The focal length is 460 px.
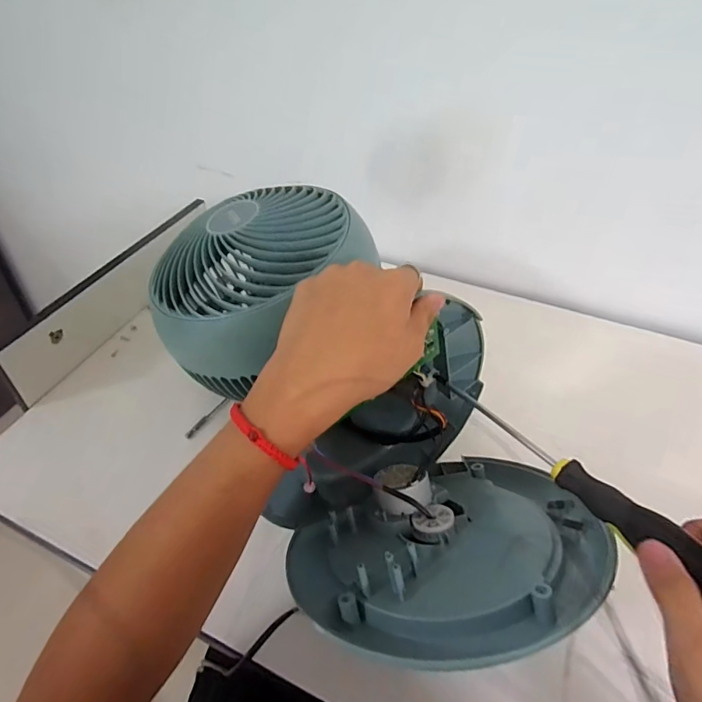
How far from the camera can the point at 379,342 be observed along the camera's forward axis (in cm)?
28.1

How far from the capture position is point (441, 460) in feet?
1.643

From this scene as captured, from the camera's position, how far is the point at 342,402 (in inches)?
10.58

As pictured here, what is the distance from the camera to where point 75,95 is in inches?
42.15

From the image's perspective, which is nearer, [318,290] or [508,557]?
[318,290]

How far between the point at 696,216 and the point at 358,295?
3.118 ft

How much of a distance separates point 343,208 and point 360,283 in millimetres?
202

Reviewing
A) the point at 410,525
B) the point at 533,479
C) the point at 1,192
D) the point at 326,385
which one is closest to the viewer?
the point at 326,385

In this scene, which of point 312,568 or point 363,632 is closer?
point 363,632

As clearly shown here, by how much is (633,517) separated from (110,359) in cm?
58.7

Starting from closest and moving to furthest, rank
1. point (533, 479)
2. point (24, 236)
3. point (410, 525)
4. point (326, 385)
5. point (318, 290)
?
1. point (326, 385)
2. point (318, 290)
3. point (410, 525)
4. point (533, 479)
5. point (24, 236)

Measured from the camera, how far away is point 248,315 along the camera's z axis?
39.4cm

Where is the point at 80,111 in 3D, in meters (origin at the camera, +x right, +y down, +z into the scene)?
(-0.683, -0.606, 1.086)

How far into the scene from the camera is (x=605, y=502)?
1.068ft

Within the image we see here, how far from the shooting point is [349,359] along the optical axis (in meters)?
0.271

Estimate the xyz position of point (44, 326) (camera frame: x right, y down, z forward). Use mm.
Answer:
(-362, -29, 514)

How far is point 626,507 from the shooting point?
31.9 cm

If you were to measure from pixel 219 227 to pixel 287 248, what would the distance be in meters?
0.075

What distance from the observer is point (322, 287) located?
0.297m

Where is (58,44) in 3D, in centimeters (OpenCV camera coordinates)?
(-71.5, -74.7, 103.8)

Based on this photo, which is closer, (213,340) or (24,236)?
(213,340)

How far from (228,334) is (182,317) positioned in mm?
48

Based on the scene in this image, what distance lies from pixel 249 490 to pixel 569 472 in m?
0.227
